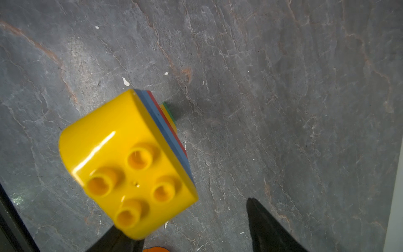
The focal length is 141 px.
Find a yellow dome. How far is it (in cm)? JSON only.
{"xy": [121, 157], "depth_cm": 5.5}
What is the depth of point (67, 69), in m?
0.173
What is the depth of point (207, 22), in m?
0.189
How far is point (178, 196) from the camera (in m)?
0.063
